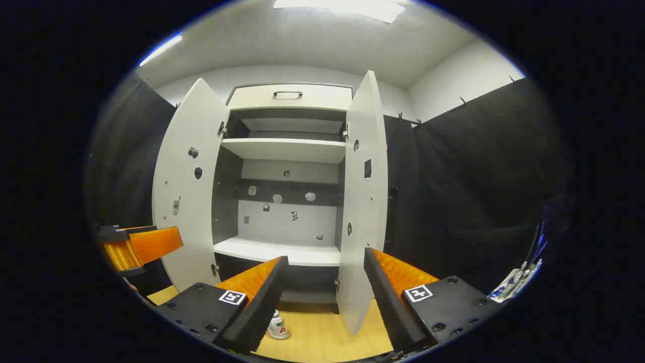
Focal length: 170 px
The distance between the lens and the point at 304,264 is 0.492 meters.
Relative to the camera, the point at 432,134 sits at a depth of 1.099 meters.
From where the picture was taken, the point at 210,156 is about 0.462 meters away.
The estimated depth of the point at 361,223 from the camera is 0.358 meters.
